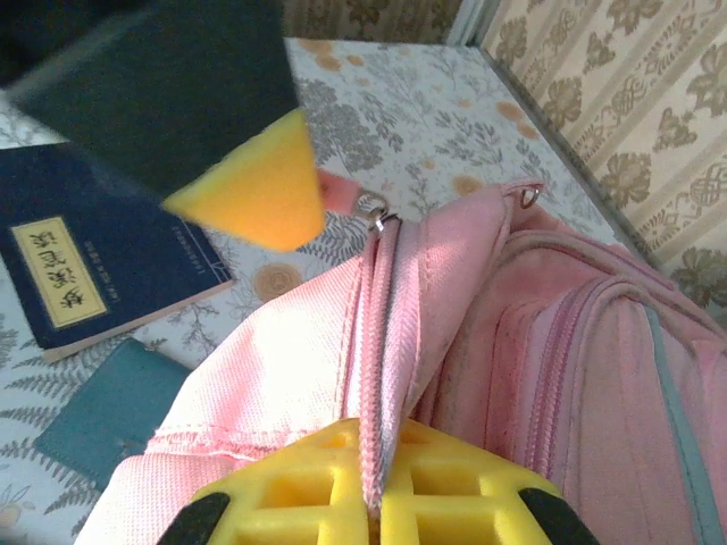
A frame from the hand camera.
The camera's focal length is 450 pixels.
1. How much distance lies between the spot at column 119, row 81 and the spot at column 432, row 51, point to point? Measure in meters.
0.623 meters
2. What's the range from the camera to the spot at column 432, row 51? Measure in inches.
24.6 inches
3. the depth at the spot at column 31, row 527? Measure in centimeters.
23.6 centimeters
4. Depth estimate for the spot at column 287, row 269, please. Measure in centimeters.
36.5 centimeters
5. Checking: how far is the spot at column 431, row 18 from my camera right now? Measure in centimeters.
68.4 centimeters
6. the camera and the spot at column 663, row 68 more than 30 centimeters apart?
yes
